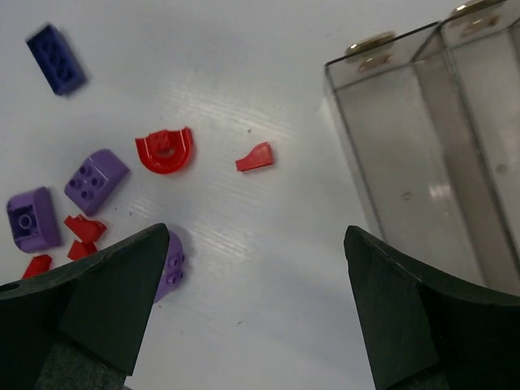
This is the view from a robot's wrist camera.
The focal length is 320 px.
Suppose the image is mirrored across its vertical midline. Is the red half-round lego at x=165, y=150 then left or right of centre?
Right.
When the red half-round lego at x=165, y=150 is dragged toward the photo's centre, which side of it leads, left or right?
Right.
